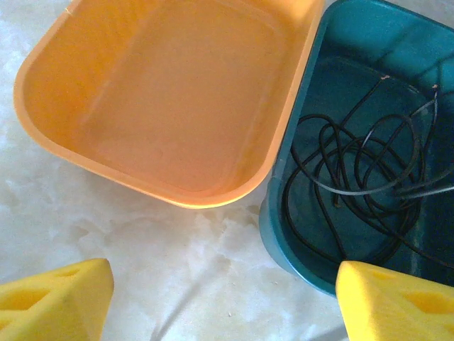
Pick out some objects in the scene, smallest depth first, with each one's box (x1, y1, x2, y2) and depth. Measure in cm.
1. orange plastic bin: [14, 0, 323, 208], 24.5 cm
2. black cable: [282, 76, 454, 269], 24.7 cm
3. teal plastic bin: [260, 0, 454, 296], 26.6 cm

